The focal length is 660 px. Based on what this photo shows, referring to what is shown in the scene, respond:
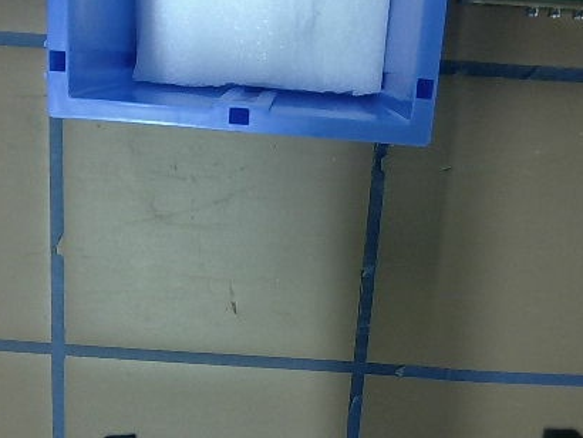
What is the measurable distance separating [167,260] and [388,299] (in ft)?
0.56

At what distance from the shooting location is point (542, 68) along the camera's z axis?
463mm

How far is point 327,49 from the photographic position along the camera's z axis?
1.430ft

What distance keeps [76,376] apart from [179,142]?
205 millimetres

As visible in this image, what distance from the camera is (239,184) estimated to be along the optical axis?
482 mm

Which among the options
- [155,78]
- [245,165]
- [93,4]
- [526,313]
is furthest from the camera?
[526,313]

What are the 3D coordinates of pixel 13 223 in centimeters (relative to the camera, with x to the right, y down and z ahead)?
(-20.7, 0.4, 48.8)

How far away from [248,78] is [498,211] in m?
0.21

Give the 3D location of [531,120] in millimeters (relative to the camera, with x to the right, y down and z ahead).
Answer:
(172, -71, 472)

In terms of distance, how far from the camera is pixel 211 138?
0.47 m

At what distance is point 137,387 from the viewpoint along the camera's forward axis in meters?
0.52

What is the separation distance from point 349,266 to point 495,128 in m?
0.15

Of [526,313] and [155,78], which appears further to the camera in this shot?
[526,313]

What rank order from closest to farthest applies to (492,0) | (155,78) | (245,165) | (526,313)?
(492,0) < (155,78) < (245,165) < (526,313)

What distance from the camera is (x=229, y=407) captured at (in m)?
0.53

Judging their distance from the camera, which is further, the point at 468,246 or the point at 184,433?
the point at 184,433

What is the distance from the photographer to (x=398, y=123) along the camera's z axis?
13.36 inches

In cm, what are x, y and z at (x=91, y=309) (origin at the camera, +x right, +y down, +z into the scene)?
(-15.4, 6.9, 50.5)

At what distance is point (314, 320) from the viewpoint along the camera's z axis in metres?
0.51

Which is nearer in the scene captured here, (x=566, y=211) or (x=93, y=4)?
(x=93, y=4)

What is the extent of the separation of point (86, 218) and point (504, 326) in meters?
0.33

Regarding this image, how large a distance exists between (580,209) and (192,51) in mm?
304

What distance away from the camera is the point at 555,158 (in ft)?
1.57
